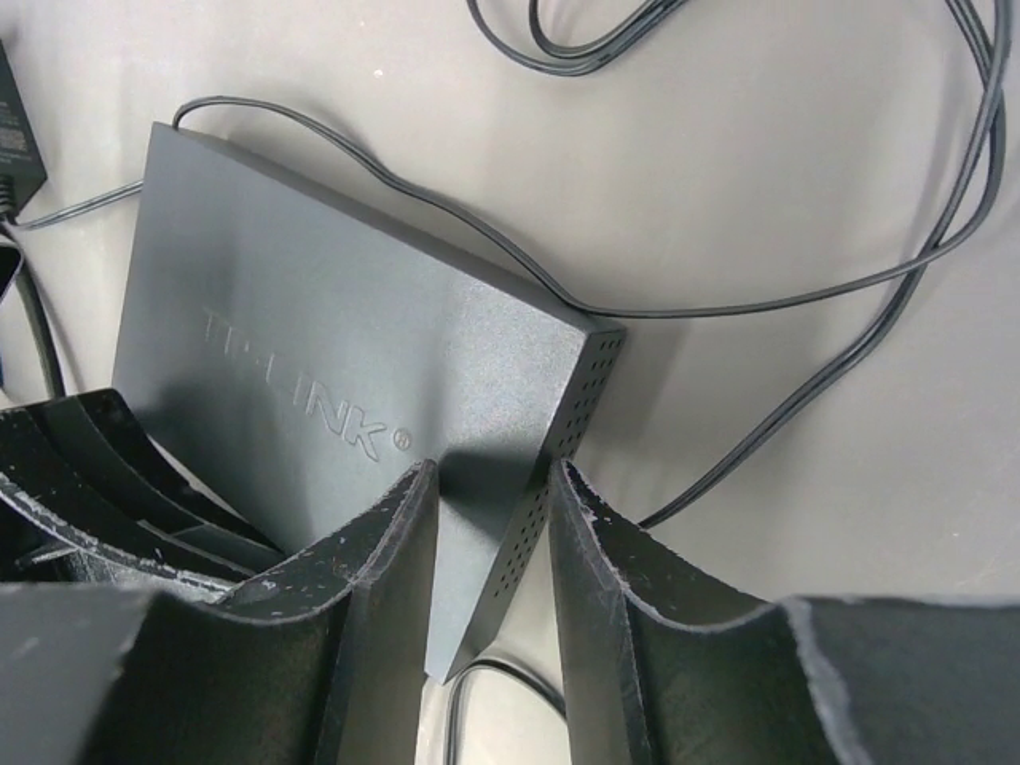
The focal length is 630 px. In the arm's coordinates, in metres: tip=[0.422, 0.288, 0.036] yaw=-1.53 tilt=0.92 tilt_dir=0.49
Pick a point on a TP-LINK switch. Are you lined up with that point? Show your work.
TP-LINK switch: pixel (321, 351)
Where the gripper would land, going straight down: (494, 472)
Gap right in the image ~ -0.055 m
Gap up in the image ~ 0.028 m
Image right, in the arm's axes = (cos(yaw), sin(yaw)) = (cos(-1.53), sin(-1.53)) = (0.041, -0.999)
Image up, in the arm's axes = (-sin(yaw), cos(yaw)) = (0.999, 0.041)
Move = gap right * image right + gap up * image up = -0.055 * (0.041, -0.999) + 0.028 * (0.999, 0.041) = (0.026, 0.056) m
Goal = tip + move = (0.422, 0.288) + (0.026, 0.056) = (0.448, 0.344) m
Length of the move = sqrt(0.026**2 + 0.056**2) = 0.062 m
Lined up (within 0.02 m)? 0.062 >= 0.02, so no
